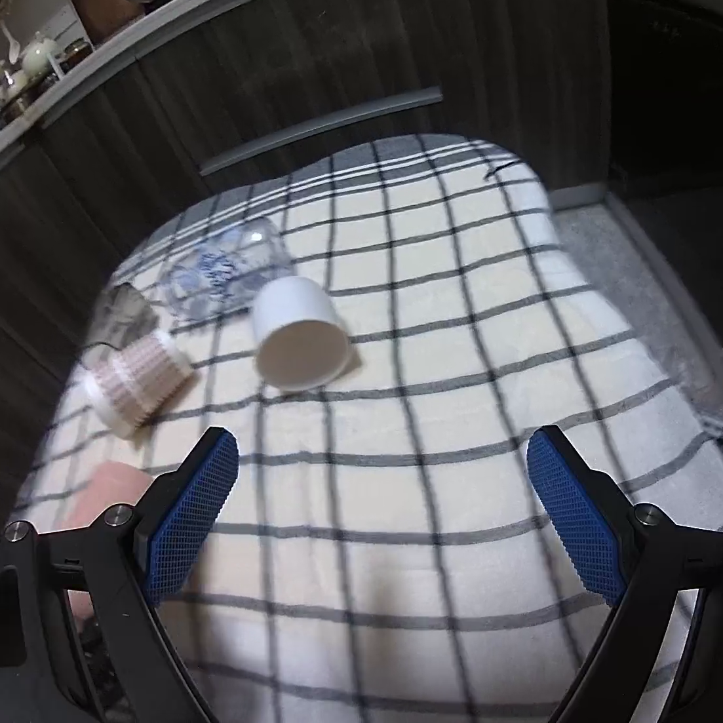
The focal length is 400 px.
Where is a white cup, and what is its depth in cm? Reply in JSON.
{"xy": [298, 333], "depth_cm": 25.6}
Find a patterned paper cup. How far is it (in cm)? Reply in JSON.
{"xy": [137, 389], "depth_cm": 28.5}
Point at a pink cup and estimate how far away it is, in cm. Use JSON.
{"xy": [111, 494], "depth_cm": 18.3}
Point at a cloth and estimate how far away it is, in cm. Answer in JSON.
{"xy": [442, 396], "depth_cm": 26.2}
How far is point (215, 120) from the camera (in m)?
0.764
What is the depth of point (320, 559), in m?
0.210
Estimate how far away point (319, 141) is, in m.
0.836
